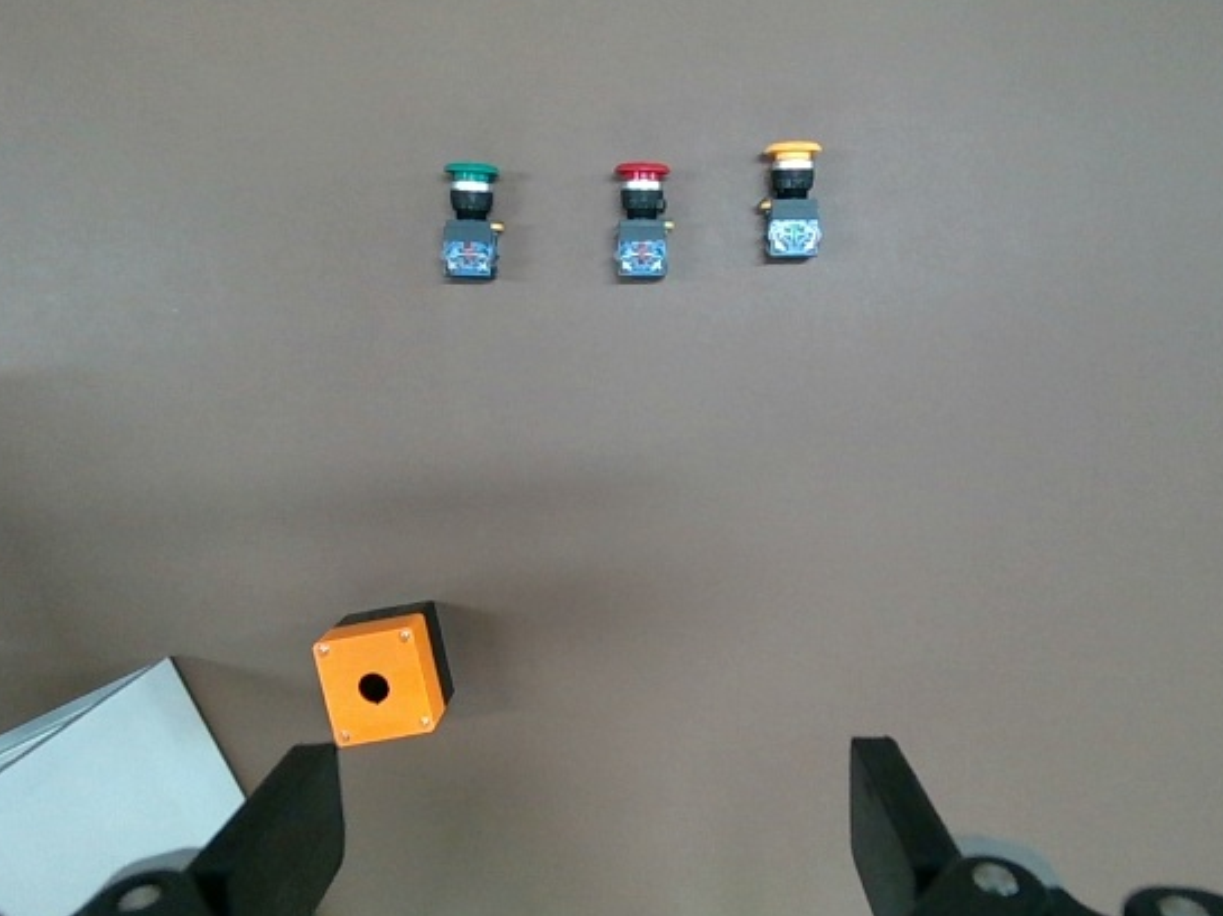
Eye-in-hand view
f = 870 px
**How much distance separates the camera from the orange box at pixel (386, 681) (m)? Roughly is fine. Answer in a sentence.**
From the viewpoint of this photo, the orange box at pixel (386, 681) is 0.62 metres away.

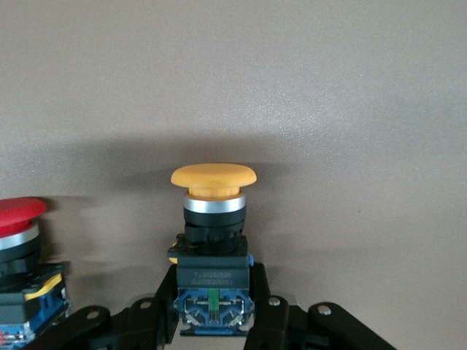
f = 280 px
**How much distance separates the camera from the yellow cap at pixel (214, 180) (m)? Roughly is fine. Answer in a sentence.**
From the viewpoint of this photo, the yellow cap at pixel (214, 180) is 0.12 metres away.

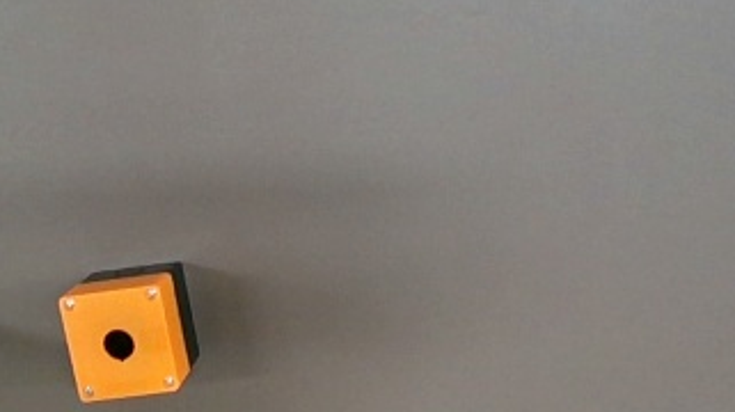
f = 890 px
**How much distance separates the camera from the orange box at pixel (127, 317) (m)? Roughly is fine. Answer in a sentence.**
From the viewpoint of this photo, the orange box at pixel (127, 317) is 0.61 metres away.

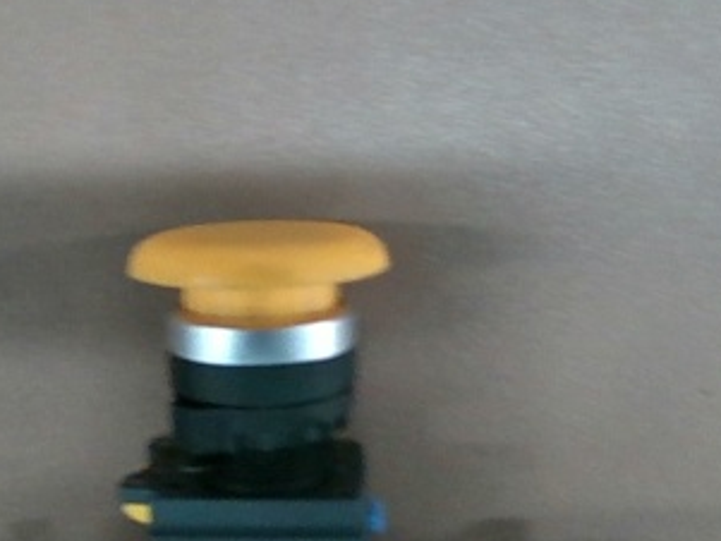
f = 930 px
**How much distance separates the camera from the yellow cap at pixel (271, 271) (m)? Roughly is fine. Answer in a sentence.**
From the viewpoint of this photo, the yellow cap at pixel (271, 271) is 0.14 metres away.

